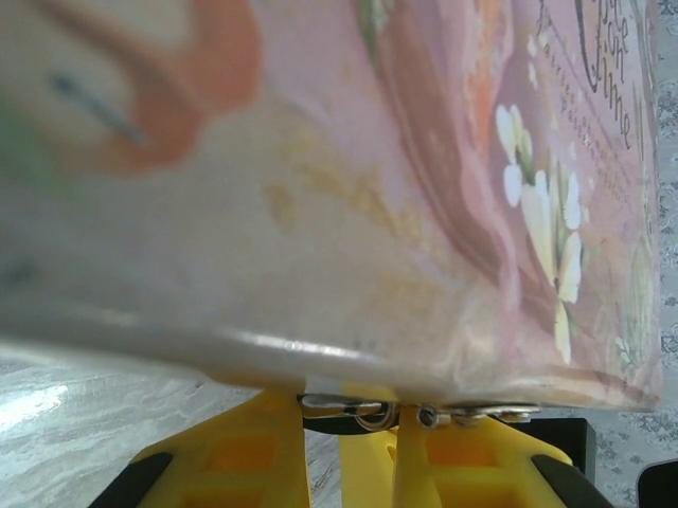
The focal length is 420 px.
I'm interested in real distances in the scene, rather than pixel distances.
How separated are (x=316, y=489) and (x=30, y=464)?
0.609ft

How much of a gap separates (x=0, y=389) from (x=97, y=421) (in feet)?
0.108

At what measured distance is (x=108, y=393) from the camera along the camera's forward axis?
0.457 feet

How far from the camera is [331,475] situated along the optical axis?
0.281m

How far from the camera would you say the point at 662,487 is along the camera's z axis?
0.430 feet

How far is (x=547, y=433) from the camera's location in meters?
0.169

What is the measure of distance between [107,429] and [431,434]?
123 mm

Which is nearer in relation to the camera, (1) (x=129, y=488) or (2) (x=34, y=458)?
(1) (x=129, y=488)

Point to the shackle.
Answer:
(366,415)

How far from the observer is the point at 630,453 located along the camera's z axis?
1.824 feet

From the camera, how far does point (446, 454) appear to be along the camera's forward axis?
69mm

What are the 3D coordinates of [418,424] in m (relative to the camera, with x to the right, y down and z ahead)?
(0.013, 0.029, 0.072)

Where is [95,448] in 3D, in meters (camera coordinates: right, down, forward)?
(-0.084, 0.065, 0.138)

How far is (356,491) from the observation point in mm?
132

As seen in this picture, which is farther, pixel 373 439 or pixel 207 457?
pixel 373 439

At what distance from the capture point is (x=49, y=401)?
124 mm
